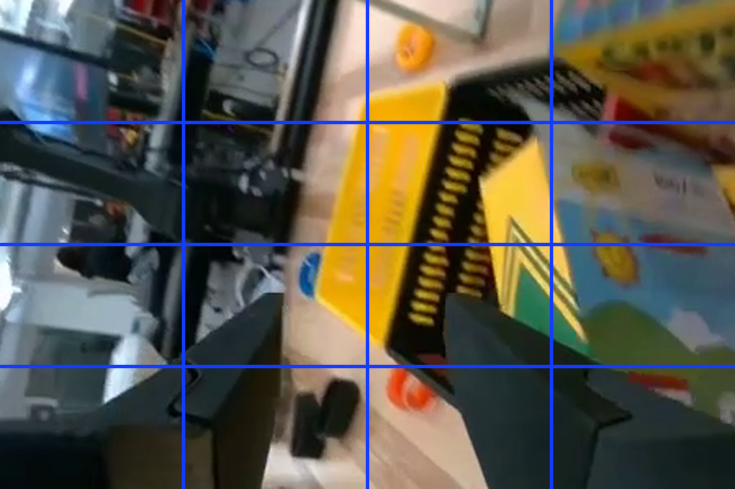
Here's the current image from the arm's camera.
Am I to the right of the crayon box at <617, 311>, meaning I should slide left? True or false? False.
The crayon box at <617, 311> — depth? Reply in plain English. Measured from the camera, the crayon box at <617, 311> is 14.0 centimetres away.
